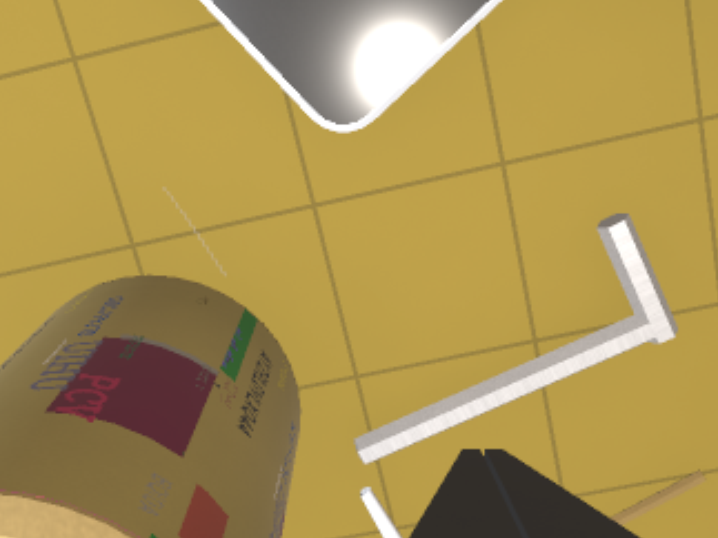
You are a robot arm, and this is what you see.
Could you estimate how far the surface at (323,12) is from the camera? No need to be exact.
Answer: 8 inches
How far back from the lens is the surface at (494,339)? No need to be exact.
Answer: 9 inches
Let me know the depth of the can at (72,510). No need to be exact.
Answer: 5 inches
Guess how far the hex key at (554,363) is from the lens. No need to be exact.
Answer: 9 inches
